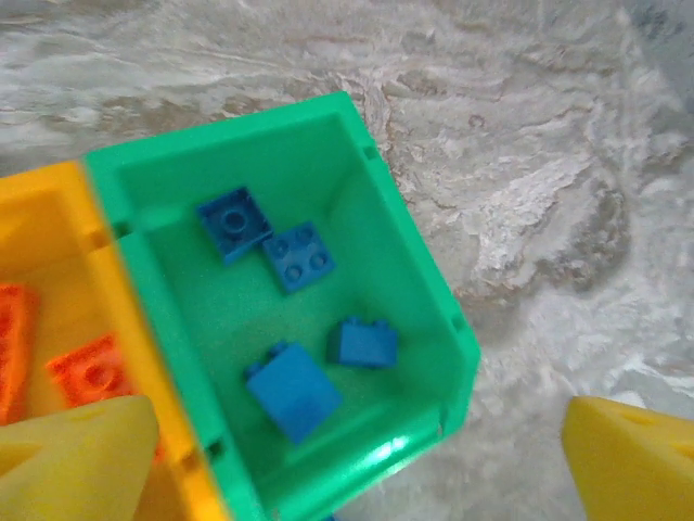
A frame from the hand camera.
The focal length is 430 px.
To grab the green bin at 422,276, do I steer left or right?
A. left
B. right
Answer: B
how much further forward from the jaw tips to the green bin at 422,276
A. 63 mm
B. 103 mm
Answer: B
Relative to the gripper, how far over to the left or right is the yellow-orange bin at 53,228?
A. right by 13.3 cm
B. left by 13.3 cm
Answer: B
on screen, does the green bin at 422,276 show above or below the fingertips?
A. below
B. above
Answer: B
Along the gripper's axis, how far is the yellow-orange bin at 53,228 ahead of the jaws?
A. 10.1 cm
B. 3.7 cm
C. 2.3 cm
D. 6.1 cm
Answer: A
